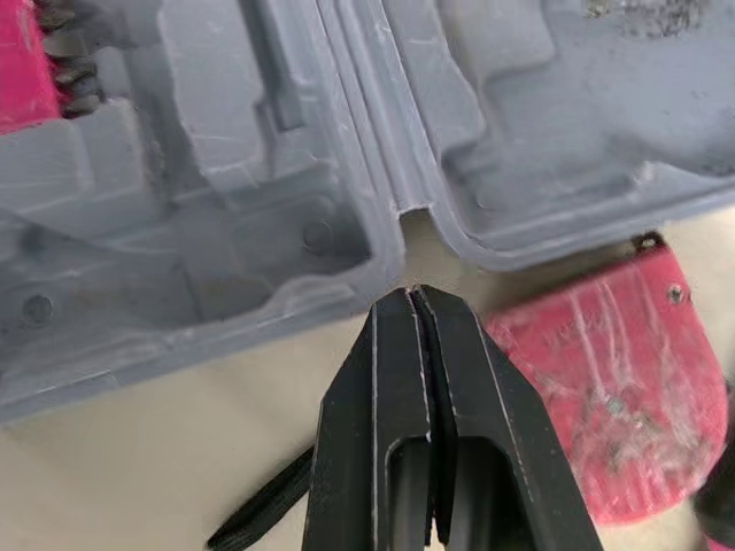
Give me the depth of the surface at (x=327, y=278). [inches] 4.0 inches.
Range to the surface at (x=706, y=351), in inches? 4.5 inches.
Where along the depth axis is the surface at (x=386, y=37), counting from the camera, in inches? 4.1 inches.
How far off is the surface at (x=386, y=37) from the surface at (x=582, y=375), in inches? 3.7 inches.
The surface at (x=218, y=44) to the surface at (x=706, y=351), how far, in inches? 5.7 inches.
How far is the surface at (x=69, y=344) located from the surface at (x=195, y=346), in inches? 1.3 inches.
In this picture, how far from the camera is the surface at (x=218, y=44), in inches? 4.3 inches.
distance from camera to the surface at (x=69, y=344), in inches? 4.2 inches.
